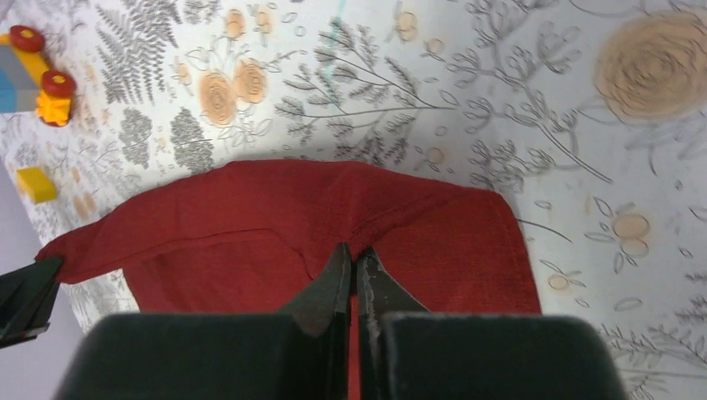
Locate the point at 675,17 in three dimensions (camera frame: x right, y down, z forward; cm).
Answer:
(11.5, -6.7, 12.9)

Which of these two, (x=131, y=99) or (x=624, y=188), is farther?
(x=131, y=99)

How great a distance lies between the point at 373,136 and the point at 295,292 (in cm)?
15.5

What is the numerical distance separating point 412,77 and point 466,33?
3.3 cm

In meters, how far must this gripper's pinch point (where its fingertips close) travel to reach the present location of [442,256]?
0.068

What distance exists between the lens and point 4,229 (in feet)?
2.089

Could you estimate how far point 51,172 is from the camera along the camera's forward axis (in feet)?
1.648

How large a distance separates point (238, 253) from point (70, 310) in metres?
0.610

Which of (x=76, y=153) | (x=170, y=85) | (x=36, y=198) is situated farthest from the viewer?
(x=36, y=198)

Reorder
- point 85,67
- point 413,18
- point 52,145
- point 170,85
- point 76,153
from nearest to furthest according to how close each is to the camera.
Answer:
point 413,18
point 170,85
point 85,67
point 76,153
point 52,145

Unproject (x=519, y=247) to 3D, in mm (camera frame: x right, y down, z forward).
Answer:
(83, 22, 183)

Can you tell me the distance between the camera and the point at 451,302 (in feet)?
0.685

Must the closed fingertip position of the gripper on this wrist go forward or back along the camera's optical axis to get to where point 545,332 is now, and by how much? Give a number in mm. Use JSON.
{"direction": "back", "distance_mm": 117}

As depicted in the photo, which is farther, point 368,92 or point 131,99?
point 131,99

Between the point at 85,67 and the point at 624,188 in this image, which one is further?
the point at 85,67

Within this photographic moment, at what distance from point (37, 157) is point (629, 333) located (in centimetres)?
68.8

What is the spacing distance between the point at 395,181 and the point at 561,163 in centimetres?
7.8

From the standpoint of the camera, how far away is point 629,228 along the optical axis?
156 millimetres

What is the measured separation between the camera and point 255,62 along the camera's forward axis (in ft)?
0.786

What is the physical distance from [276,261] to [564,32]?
0.799ft

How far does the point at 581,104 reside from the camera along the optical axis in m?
0.151

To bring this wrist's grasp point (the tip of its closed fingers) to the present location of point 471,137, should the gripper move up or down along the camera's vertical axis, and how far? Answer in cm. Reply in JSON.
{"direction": "up", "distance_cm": 5.1}

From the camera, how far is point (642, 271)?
6.25 inches

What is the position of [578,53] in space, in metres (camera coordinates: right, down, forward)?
(0.091, -0.062, 0.147)

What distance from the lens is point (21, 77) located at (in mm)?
365

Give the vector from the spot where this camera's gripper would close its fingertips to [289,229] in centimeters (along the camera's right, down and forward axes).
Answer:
(-4.7, 0.0, 10.7)

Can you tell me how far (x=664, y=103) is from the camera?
137 millimetres
